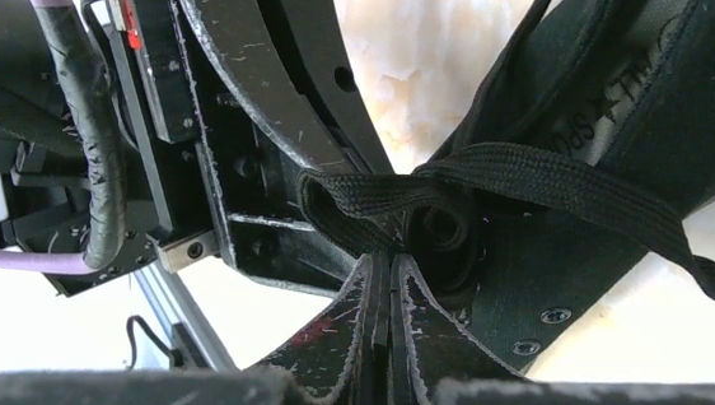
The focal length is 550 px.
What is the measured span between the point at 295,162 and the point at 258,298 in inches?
11.28

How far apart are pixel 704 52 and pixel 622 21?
2.2cm

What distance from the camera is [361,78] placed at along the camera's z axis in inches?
11.04

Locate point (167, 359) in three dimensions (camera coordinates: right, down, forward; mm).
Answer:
(-220, 182, 663)

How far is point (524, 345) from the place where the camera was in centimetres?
16.3

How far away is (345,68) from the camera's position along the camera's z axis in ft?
0.59

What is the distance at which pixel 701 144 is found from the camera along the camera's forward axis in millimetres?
101

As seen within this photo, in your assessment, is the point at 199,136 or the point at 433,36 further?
the point at 433,36

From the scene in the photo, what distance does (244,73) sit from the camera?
0.534 feet

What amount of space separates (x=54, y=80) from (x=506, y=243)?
0.18m

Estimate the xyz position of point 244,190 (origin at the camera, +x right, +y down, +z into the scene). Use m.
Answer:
(-0.037, -0.004, 0.189)

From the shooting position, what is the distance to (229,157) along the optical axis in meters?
0.18

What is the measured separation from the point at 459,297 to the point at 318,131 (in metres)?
0.06

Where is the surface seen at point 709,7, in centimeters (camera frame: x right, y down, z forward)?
(6.0, -3.3, 8.7)

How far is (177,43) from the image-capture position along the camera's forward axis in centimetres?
16.8

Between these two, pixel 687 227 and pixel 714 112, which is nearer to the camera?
pixel 714 112

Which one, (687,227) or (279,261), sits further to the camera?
(279,261)

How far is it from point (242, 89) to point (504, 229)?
0.08 m

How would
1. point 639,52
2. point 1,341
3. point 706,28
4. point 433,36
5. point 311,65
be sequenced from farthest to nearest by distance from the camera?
point 1,341 → point 433,36 → point 311,65 → point 639,52 → point 706,28

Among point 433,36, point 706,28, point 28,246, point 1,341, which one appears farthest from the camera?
point 1,341

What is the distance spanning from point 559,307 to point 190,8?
0.433 feet

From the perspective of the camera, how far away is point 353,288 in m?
0.11

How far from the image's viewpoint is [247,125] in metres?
0.18
